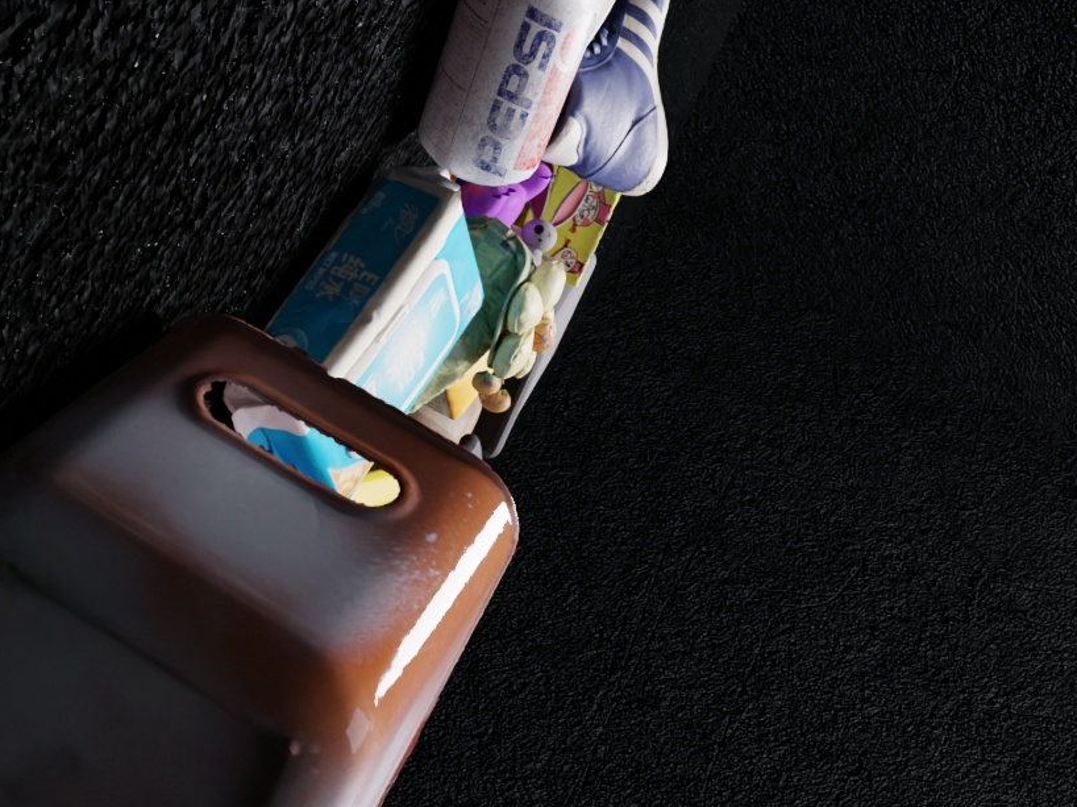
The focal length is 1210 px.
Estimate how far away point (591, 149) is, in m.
1.08
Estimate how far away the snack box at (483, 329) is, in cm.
105.7
